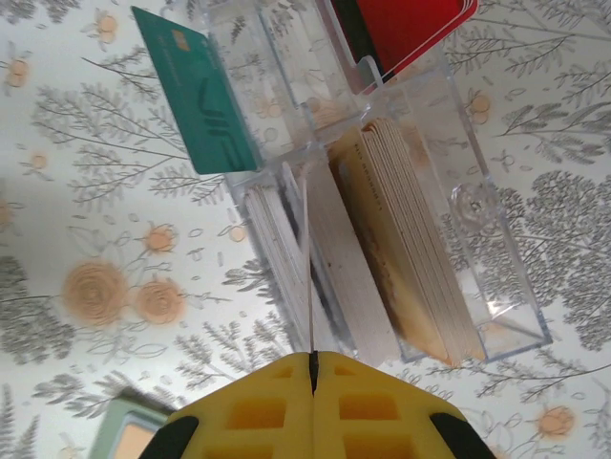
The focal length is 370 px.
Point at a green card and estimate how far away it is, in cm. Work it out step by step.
Pixel: (196, 92)
Endpoints: (167, 20), (231, 172)
Span in pixels = sqrt((231 - 167)**2 + (172 - 20)**2) = 165 px
Actual span ~ 8.4 cm
Depth = focal length * actual span / span in pixels = 370 * 8.4 / 165 = 18.8 cm
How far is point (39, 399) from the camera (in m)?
0.234
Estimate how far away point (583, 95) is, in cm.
21.3
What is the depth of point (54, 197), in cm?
22.9
